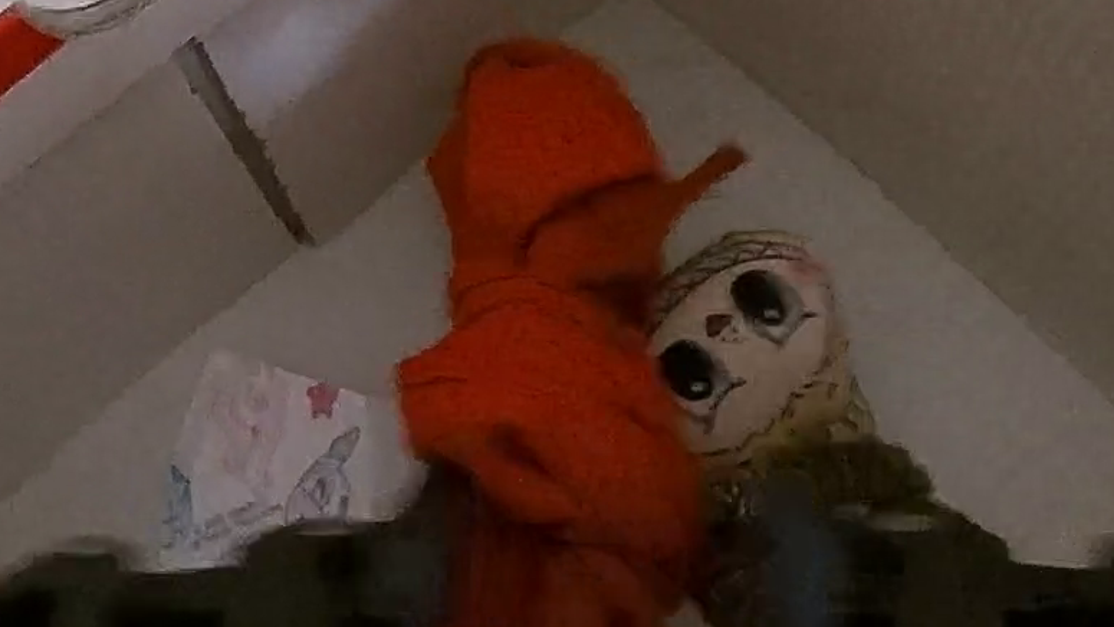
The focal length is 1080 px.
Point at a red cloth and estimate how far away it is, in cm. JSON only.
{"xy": [544, 399], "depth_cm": 13.7}
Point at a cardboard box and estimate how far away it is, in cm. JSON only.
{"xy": [1062, 164], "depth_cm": 17.7}
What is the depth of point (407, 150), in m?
0.222
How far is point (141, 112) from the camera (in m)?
0.155
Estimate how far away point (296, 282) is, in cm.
21.7
